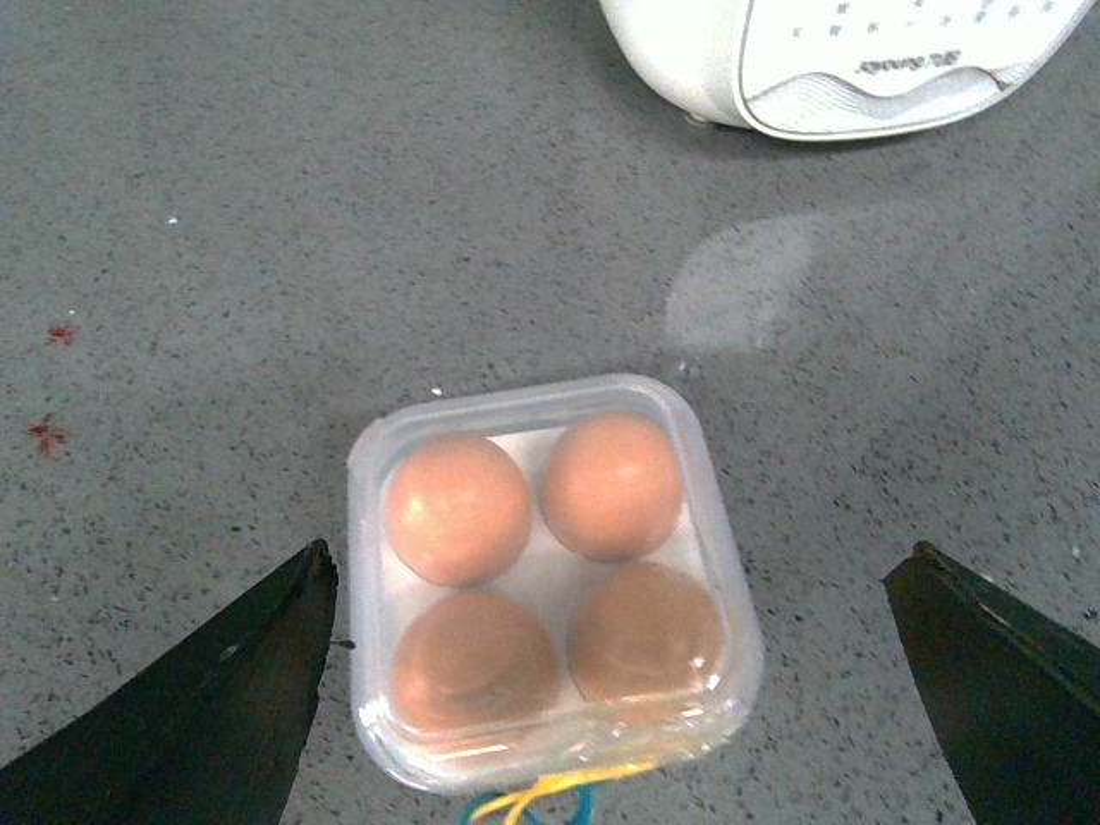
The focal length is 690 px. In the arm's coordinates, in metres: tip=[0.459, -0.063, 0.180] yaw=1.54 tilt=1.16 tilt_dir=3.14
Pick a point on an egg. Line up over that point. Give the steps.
Egg: pixel (459, 507)
Where the gripper would land: (596, 705)
Gap right in the picture ≈ -0.035 m
Gap up in the picture ≈ 0.045 m
Picture right, in the arm's axes = (cos(yaw), sin(yaw)) = (cos(1.54), sin(1.54)) = (0.031, 1.000)
Picture up, in the arm's axes = (-sin(yaw), cos(yaw)) = (-1.000, 0.031)
Move = gap right · picture right + gap up · picture up = -0.035 · (0.031, 1.000) + 0.045 · (-1.000, 0.031) = (-0.046, -0.034) m
New position = tip + move = (0.459, -0.063) + (-0.046, -0.034) = (0.413, -0.097) m
Distance to move = √((-0.046)² + (-0.034)²) = 0.057 m
Lined up to begin with (within 0.02 m)? 0.057 ≥ 0.02, so no
